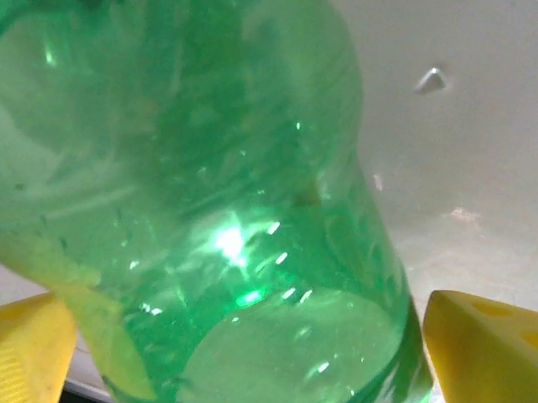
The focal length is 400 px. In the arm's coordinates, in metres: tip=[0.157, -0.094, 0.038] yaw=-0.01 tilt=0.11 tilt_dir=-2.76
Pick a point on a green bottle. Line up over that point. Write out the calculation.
Green bottle: at (138, 117)
Where the gripper would land: (247, 312)
Offset right in the picture ~ -0.023 m
Offset up in the picture ~ 0.045 m
Picture right, in the arm's axes = (cos(yaw), sin(yaw)) = (cos(-0.01), sin(-0.01)) = (1.000, -0.010)
Picture up, in the arm's axes = (-sin(yaw), cos(yaw)) = (0.010, 1.000)
Move = offset right * picture right + offset up * picture up = -0.023 * (1.000, -0.010) + 0.045 * (0.010, 1.000) = (-0.023, 0.045) m
New position = tip + move = (0.157, -0.094) + (-0.023, 0.045) = (0.134, -0.049) m
Distance to move = sqrt((-0.023)**2 + 0.045**2) = 0.051 m
Already lined up (within 0.02 m)? 0.051 >= 0.02, so no
